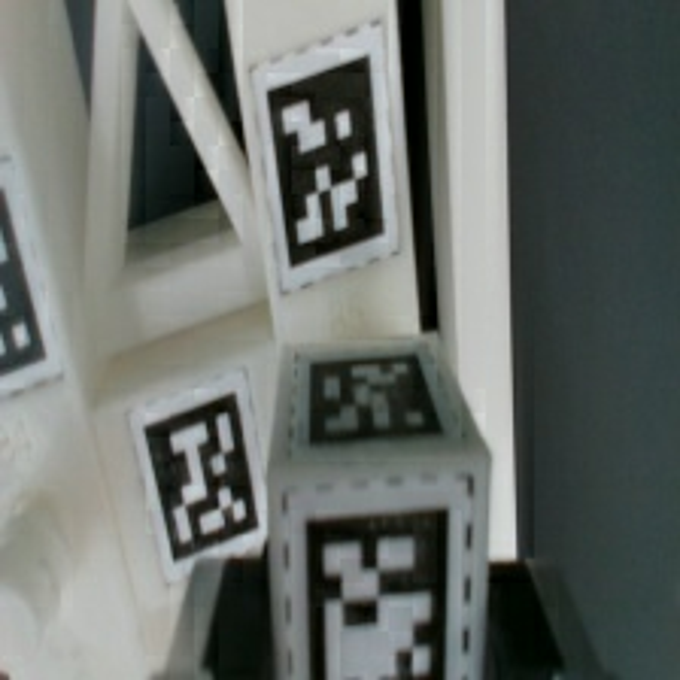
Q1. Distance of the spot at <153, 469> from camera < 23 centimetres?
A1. yes

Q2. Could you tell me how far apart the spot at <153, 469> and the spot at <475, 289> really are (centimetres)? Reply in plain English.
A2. 11.9 centimetres or so.

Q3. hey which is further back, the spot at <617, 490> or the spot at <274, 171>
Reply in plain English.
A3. I think the spot at <617, 490>.

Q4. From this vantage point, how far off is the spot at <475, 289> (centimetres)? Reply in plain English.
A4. Around 17.7 centimetres.

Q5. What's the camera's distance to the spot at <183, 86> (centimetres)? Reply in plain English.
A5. Close to 10.1 centimetres.

